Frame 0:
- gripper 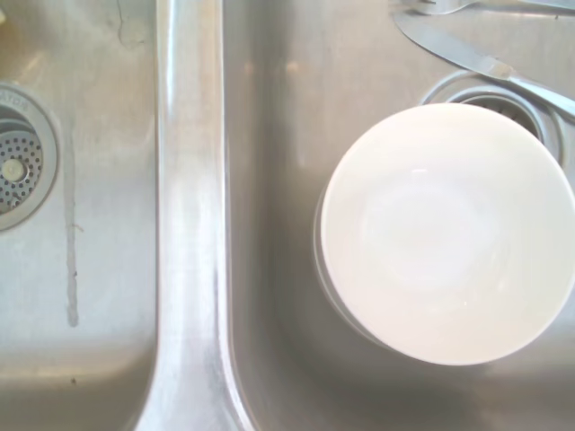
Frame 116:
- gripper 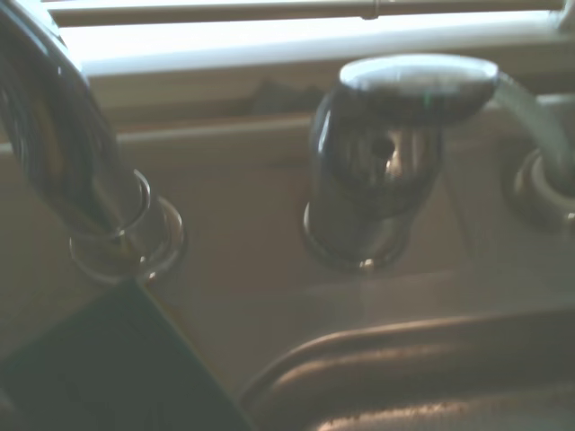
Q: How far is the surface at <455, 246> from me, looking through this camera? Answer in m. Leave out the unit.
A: 0.265
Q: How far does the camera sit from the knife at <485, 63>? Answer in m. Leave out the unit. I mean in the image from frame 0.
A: 0.409
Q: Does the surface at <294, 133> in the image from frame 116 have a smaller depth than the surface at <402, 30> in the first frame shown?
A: yes
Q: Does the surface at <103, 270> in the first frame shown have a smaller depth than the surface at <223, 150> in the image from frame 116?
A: no
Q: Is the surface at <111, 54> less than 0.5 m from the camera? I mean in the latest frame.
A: yes
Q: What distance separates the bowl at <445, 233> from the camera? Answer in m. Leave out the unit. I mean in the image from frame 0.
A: 0.335
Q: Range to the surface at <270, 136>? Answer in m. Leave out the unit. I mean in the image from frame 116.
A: 0.281
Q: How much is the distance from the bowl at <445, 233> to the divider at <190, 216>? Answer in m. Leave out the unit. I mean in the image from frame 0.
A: 0.181
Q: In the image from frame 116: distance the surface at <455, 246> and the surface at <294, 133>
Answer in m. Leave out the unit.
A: 0.100
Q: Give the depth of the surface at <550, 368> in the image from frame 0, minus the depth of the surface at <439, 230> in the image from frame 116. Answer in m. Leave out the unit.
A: 0.128
